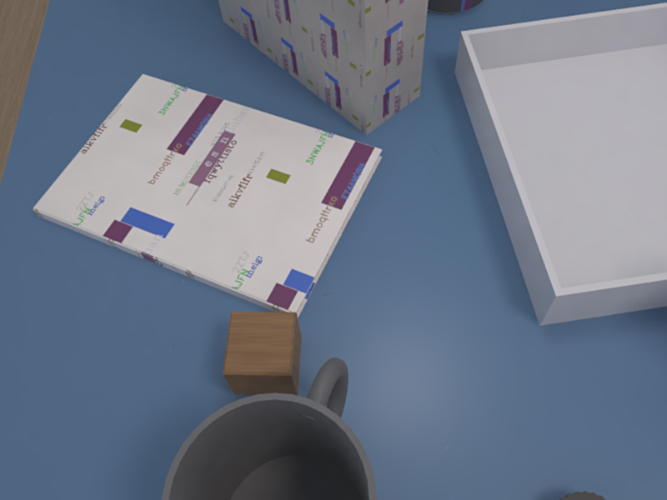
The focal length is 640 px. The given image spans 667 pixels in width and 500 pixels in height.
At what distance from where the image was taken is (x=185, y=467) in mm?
279

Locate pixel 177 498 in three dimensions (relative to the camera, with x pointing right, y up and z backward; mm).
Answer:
(-67, -107, -274)

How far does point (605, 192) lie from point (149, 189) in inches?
13.11

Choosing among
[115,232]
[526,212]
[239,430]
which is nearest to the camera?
[239,430]

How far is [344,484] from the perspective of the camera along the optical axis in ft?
1.193

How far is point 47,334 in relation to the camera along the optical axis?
427mm

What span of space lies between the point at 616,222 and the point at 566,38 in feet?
0.539

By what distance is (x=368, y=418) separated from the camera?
1.267 feet

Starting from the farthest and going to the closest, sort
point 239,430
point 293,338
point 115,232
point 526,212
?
point 115,232 → point 526,212 → point 293,338 → point 239,430

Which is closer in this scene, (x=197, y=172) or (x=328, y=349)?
(x=328, y=349)

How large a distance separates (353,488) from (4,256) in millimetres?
299

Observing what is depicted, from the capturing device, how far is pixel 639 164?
18.44 inches

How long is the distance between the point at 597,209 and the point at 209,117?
0.301 m

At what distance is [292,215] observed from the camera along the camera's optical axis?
45.4 centimetres

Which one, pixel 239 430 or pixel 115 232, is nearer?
pixel 239 430

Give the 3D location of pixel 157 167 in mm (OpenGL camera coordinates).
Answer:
(-134, 62, -482)

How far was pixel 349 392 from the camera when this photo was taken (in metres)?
0.395

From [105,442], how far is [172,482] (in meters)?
0.142

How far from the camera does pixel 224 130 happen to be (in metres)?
0.498

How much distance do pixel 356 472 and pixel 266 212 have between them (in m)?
0.203

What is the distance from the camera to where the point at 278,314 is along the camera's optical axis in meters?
0.381

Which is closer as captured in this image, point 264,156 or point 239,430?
point 239,430

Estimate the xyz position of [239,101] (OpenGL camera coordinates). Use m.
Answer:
(-0.078, 0.123, -0.526)
